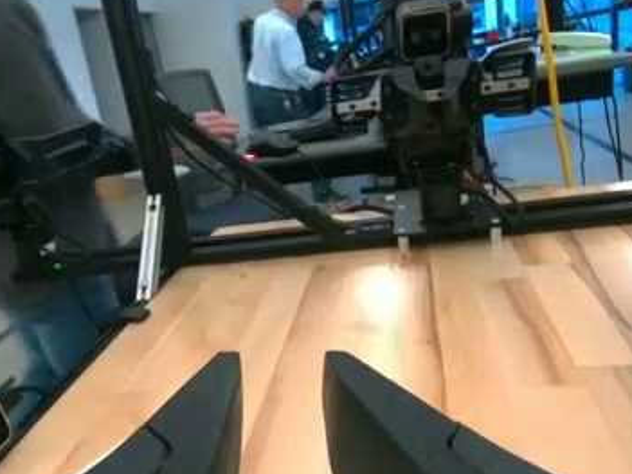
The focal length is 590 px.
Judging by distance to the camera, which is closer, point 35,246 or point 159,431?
point 159,431

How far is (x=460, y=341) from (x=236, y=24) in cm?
516.7

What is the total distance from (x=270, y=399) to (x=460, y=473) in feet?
1.342

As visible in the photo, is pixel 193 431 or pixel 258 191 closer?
pixel 193 431

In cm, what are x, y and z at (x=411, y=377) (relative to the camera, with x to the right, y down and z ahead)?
(7.3, 11.0, 46.5)

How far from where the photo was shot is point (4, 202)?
81.6 centimetres

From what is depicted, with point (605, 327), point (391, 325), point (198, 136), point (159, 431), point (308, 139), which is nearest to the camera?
point (159, 431)

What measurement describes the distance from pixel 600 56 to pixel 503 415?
87.8cm

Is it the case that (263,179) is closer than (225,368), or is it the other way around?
(225,368)

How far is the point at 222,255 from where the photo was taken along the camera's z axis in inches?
31.96

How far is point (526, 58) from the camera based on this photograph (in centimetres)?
56.4

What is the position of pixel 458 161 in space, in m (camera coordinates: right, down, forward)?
(0.166, -0.089, 0.738)

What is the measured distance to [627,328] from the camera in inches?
19.58

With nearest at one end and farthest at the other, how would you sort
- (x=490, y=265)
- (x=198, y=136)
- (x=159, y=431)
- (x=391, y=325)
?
(x=159, y=431) < (x=391, y=325) < (x=490, y=265) < (x=198, y=136)

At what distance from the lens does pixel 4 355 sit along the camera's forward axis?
8.584 ft

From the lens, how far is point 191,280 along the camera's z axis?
75.0 cm

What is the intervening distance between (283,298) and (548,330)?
0.880 feet

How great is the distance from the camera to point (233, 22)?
520.9 centimetres

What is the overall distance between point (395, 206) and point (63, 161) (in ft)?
1.580

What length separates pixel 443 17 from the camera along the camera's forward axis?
566 mm

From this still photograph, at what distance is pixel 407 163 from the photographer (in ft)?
2.448

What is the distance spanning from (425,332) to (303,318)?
0.125 meters

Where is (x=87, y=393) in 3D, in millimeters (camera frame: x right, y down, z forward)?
(-205, 140, 499)
